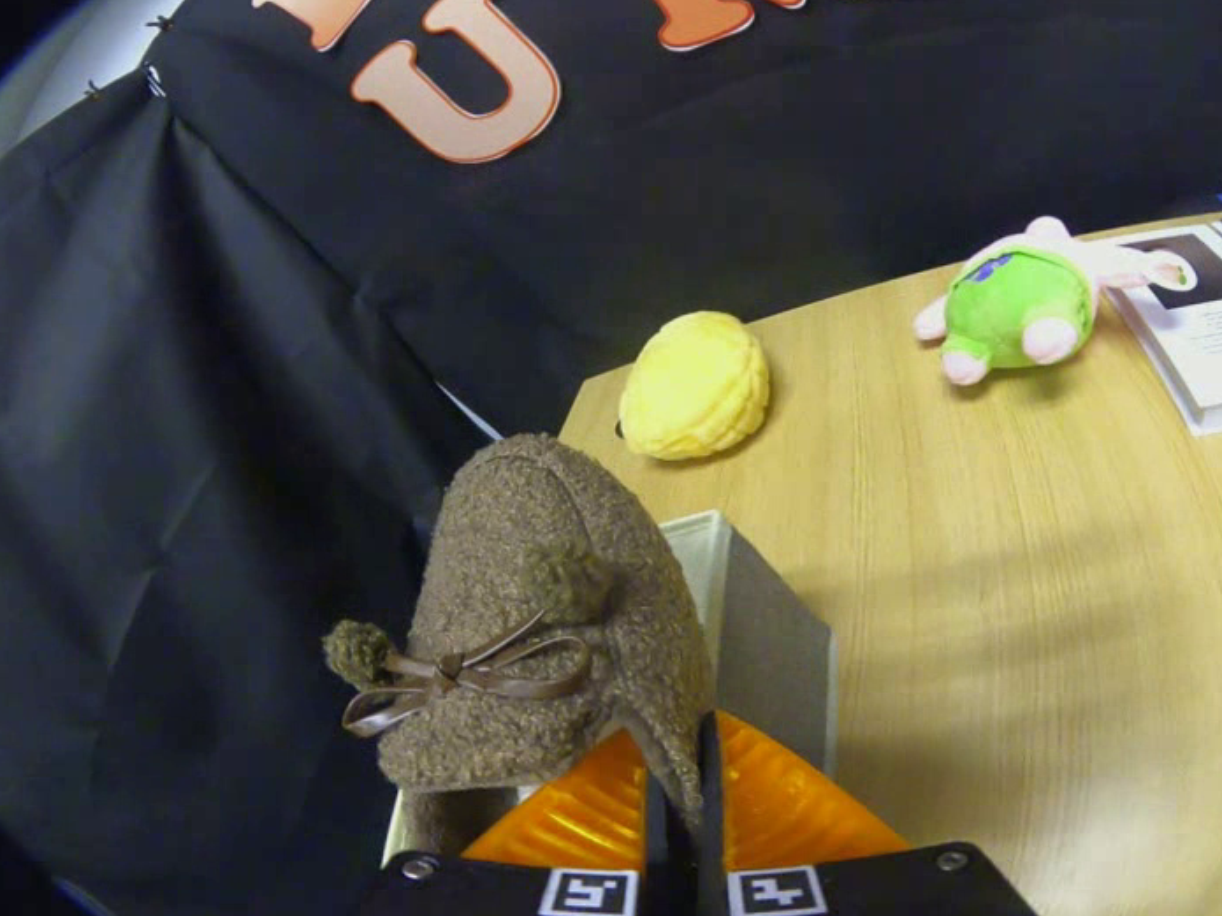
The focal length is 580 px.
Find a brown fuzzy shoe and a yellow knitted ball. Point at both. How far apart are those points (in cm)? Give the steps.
Brown fuzzy shoe: at (556, 653), depth ≈ 12.3 cm
Yellow knitted ball: at (697, 389), depth ≈ 51.9 cm
Gap across the image ≈ 14.3 cm
Depth gap = 51.9 - 12.3 = 39.6 cm
Total distance = √(gap across the image² + depth gap²) = √(14.3² + 39.6²) = 42.1 cm
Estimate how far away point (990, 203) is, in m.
0.557
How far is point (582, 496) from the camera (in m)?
0.156
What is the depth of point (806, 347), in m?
0.630
